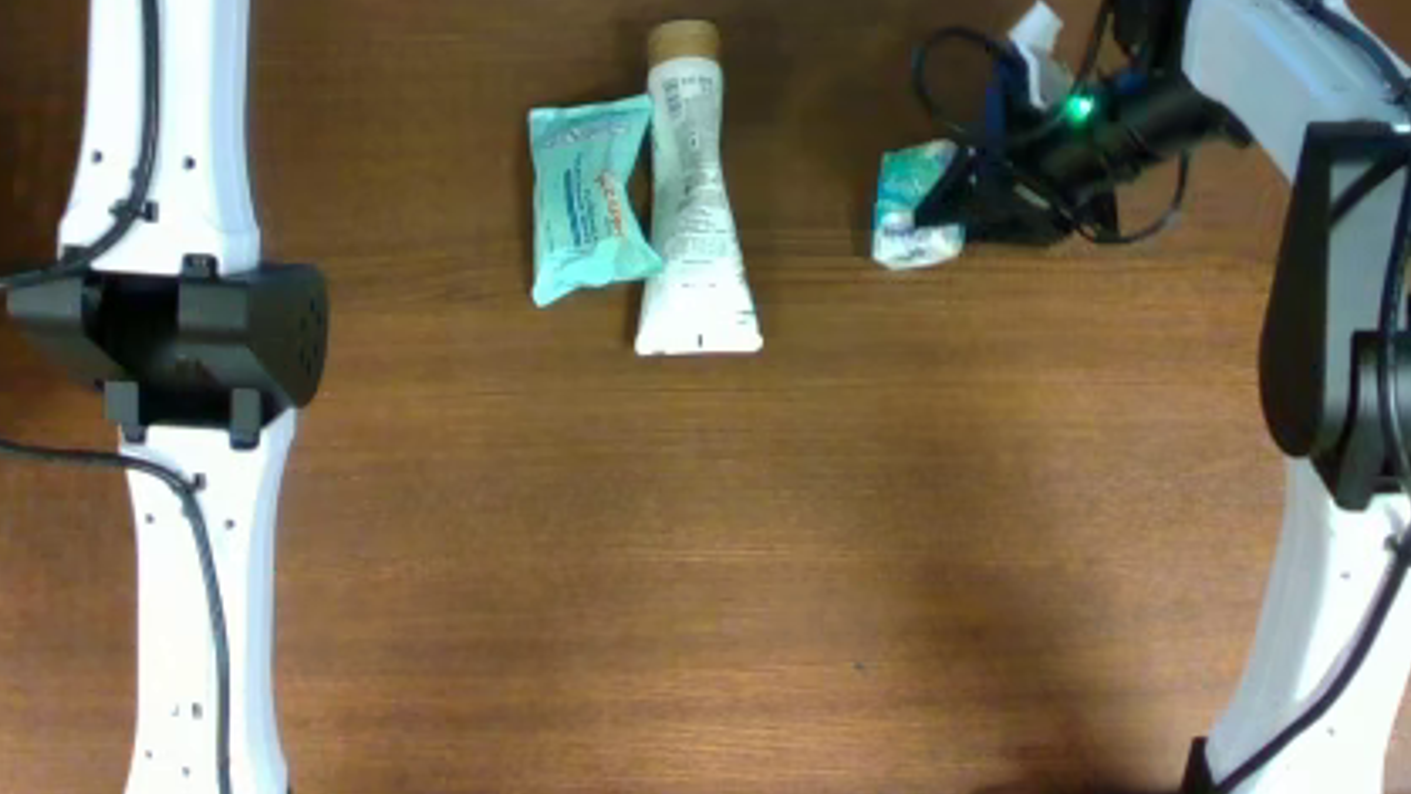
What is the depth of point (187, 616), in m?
0.655
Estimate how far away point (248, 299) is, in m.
0.568
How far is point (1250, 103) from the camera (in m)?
0.681
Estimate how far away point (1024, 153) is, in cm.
85.4
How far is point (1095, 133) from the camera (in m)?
0.836
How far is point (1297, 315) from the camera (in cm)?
57.3
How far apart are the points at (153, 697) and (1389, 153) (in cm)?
54.1
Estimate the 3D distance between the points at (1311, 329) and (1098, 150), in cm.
28.7
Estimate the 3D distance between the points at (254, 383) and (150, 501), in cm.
8.0
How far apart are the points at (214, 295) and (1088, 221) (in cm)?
51.0
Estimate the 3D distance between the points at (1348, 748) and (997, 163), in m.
0.339
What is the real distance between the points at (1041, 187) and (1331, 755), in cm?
32.8
